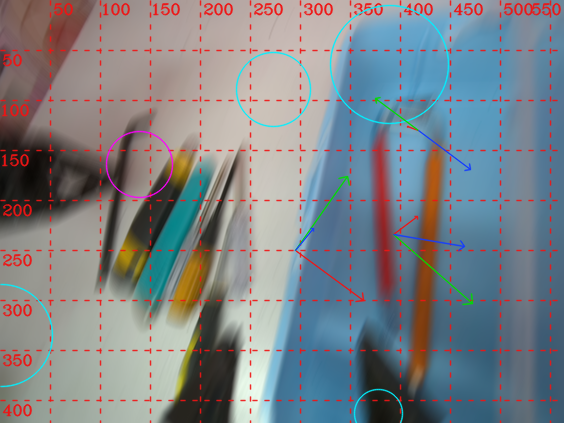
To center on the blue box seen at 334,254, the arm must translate right.
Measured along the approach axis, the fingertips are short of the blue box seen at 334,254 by 10.5 cm.
